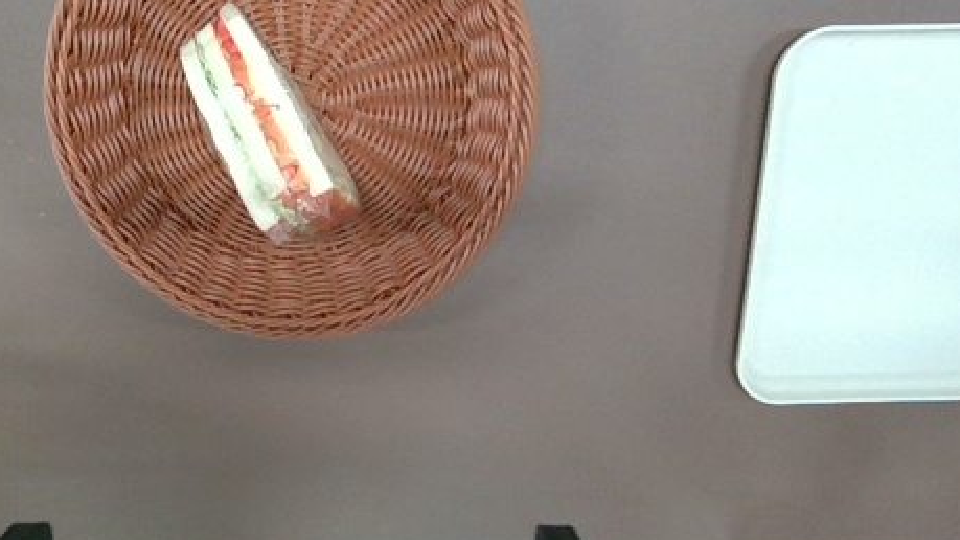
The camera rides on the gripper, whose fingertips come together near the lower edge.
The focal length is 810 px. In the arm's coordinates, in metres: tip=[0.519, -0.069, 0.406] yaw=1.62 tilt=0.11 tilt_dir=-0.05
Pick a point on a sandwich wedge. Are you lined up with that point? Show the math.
Sandwich wedge: pixel (270, 128)
Going straight down, the gripper lands at: (342, 214)
Error right in the picture ~ -0.037 m
Error up in the picture ~ 0.052 m
Picture right, in the arm's axes = (cos(yaw), sin(yaw)) = (cos(1.62), sin(1.62)) = (-0.049, 0.999)
Picture up, in the arm's axes = (-sin(yaw), cos(yaw)) = (-0.999, -0.049)
Move = error right * picture right + error up * picture up = -0.037 * (-0.049, 0.999) + 0.052 * (-0.999, -0.049) = (-0.050, -0.040) m
Goal = tip + move = (0.519, -0.069) + (-0.050, -0.040) = (0.469, -0.109) m
Length of the move = sqrt((-0.050)**2 + (-0.040)**2) = 0.064 m
Lined up (within 0.02 m)? 0.064 >= 0.02, so no
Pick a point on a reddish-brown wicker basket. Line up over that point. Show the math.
Reddish-brown wicker basket: pixel (139, 248)
Going straight down, the gripper lands at: (342, 214)
Error right in the picture ~ -0.132 m
Error up in the picture ~ -0.028 m
Picture right, in the arm's axes = (cos(yaw), sin(yaw)) = (cos(1.62), sin(1.62)) = (-0.049, 0.999)
Picture up, in the arm's axes = (-sin(yaw), cos(yaw)) = (-0.999, -0.049)
Move = error right * picture right + error up * picture up = -0.132 * (-0.049, 0.999) + (-0.028) * (-0.999, -0.049) = (0.034, -0.130) m
Goal = tip + move = (0.519, -0.069) + (0.034, -0.130) = (0.553, -0.199) m
Length of the move = sqrt(0.034**2 + (-0.130)**2) = 0.134 m
Lined up before moving (within 0.02 m)? 0.134 >= 0.02, so no
